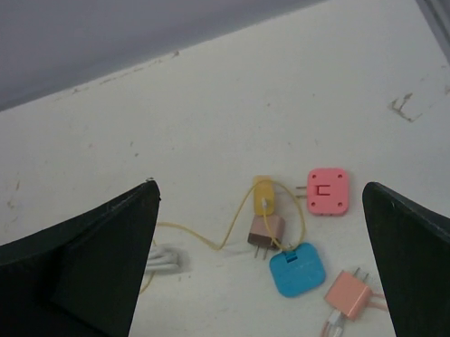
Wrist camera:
Input: Splitting the image down the middle, would the right piece hold more or less of the pink plug at pixel <330, 191> than the left piece?
Output: more
Input: Would cropping away the right half of the photo leave the pink plug at pixel <330, 191> in it?
Output: no
Input: Suppose a robot drags the blue plug at pixel <297, 270> a little to the right. Relative to the image, is that away from the centre or toward the centre?
Output: away from the centre
